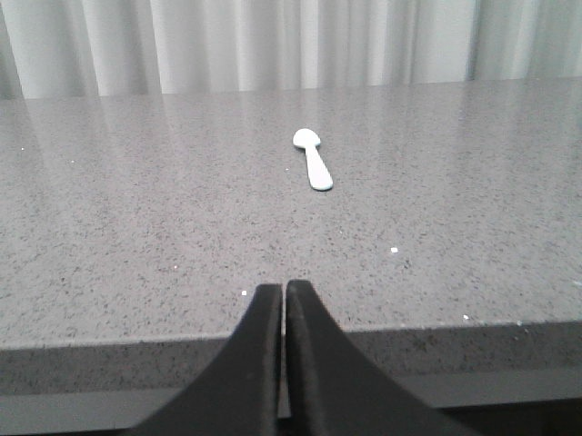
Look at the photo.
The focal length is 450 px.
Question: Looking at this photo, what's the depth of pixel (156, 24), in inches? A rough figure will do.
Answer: 31 inches or so.

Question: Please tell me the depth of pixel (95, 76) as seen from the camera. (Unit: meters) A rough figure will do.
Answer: Roughly 0.83 meters from the viewpoint.

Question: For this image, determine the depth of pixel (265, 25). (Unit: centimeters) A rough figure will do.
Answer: 83 centimeters.

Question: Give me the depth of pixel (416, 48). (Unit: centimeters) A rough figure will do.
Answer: I'd say 86 centimeters.

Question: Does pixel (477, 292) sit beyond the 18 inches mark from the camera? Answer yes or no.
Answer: No

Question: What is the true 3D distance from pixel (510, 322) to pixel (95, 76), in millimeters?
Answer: About 797 millimeters apart.

